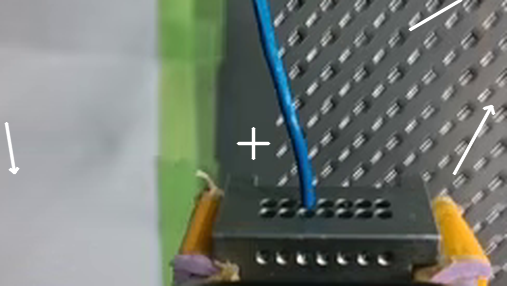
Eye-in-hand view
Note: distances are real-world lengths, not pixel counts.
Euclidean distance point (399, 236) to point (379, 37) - 26 cm.
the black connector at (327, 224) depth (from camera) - 11 cm.
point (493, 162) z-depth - 34 cm.
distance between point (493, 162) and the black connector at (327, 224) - 26 cm.
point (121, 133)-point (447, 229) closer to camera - Point (447, 229).
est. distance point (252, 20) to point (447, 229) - 27 cm.
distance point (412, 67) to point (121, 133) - 19 cm.
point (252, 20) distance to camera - 37 cm.
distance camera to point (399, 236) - 11 cm.
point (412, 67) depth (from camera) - 34 cm.
